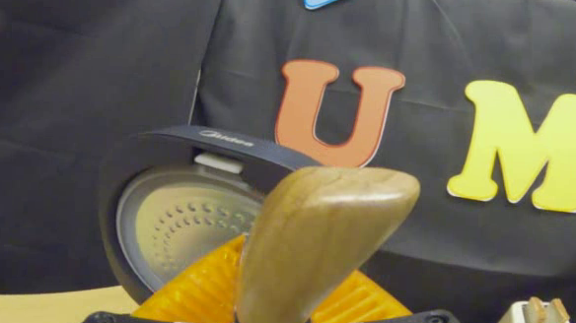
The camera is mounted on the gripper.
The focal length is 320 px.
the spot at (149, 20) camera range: 72.4 cm
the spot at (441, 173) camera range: 65.8 cm
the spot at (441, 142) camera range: 66.3 cm
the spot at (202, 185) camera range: 16.9 cm
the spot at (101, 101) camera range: 69.5 cm
